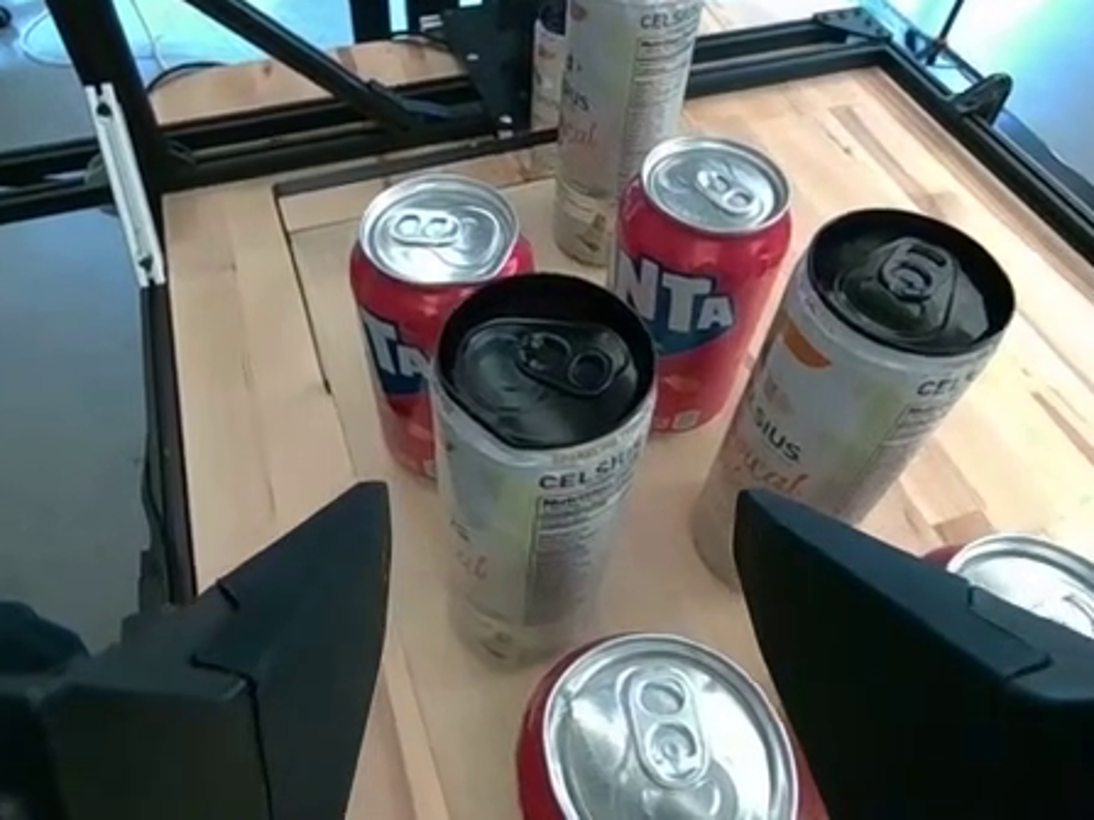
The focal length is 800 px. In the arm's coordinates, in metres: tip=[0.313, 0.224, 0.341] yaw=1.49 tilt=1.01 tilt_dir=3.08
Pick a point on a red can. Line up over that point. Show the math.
Red can: at (659, 728)
Going straight down, the gripper lands at: (567, 698)
Gap right in the picture ≈ 0.021 m
Gap up in the picture ≈ -0.006 m
Picture right, in the arm's axes = (cos(yaw), sin(yaw)) = (cos(1.49), sin(1.49)) = (0.081, 0.997)
Picture up, in the arm's axes = (-sin(yaw), cos(yaw)) = (-0.997, 0.081)
Move = gap right × picture right + gap up × picture up = 0.021 × (0.081, 0.997) + (-0.006) × (-0.997, 0.081) = (0.008, 0.020) m
Target = tip + move = (0.313, 0.224) + (0.008, 0.020) = (0.321, 0.244) m
Length of the move = √(0.008² + 0.020²) = 0.022 m
Already lined up (within 0.02 m)? 0.022 ≥ 0.02, so no
